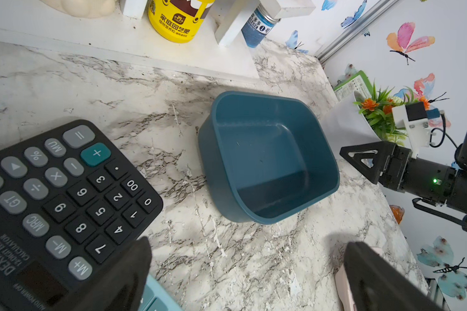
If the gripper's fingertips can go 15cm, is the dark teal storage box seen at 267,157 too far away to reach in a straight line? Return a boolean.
True
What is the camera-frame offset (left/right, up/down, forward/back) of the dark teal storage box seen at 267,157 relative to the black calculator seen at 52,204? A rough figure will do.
Right by 19cm, up by 1cm, forward by 20cm.
